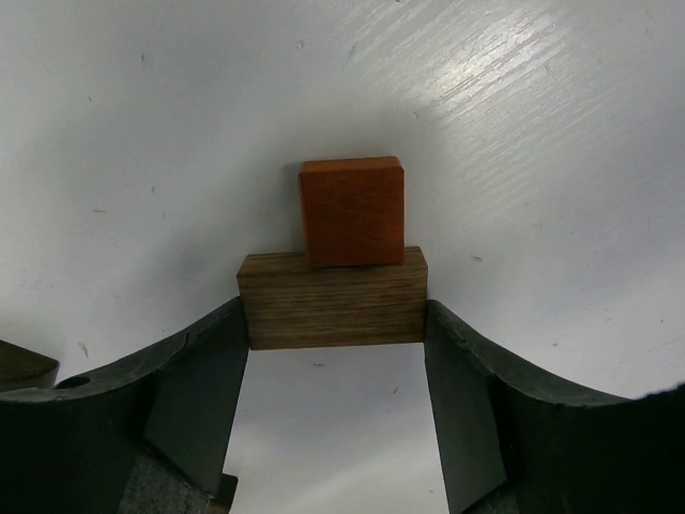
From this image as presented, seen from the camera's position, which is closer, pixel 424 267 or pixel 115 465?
pixel 115 465

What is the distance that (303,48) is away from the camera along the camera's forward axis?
11.5cm

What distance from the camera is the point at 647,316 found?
155 millimetres

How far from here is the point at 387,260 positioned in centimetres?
12.9

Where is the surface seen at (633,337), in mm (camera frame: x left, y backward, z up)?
(-107, -159, -32)

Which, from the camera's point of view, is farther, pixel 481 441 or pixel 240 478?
pixel 240 478

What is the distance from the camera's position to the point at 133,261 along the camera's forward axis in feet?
0.47

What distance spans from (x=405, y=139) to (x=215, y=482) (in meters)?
0.11

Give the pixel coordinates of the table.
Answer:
[482,129]

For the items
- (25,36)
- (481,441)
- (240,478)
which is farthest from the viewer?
(240,478)

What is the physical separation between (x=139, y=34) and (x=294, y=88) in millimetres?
44

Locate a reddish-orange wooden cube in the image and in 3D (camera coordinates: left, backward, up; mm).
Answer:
(352, 210), at (0, -122, 13)

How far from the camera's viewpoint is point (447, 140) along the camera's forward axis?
0.13 metres

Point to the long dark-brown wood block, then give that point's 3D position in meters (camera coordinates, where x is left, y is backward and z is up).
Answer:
[334, 299], at (0.005, -0.133, -0.014)

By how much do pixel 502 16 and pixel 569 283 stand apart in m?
0.09

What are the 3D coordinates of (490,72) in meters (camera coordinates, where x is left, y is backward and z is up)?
(-0.039, -0.118, 0.052)

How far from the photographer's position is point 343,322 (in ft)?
0.45

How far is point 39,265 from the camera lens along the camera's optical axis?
0.14 meters

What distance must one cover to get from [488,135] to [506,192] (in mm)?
19

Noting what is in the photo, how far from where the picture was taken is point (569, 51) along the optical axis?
0.12 meters
